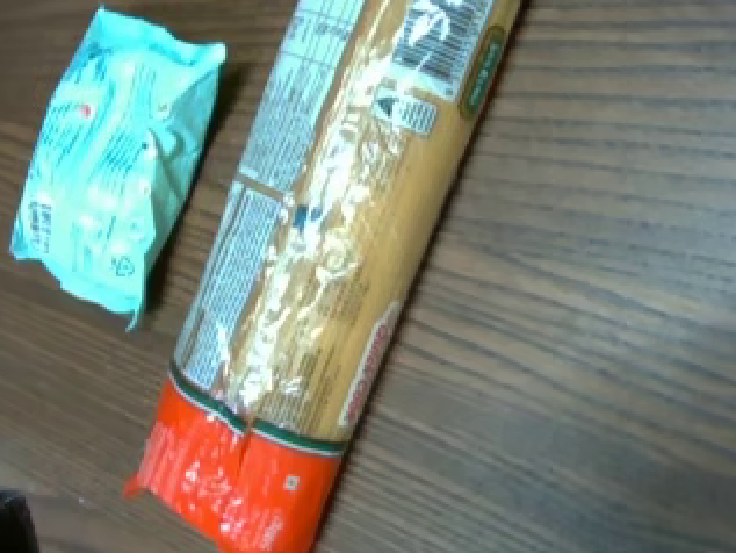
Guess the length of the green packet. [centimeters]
12.6 cm
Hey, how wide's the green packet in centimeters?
7.1 cm
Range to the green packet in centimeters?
32.6 cm
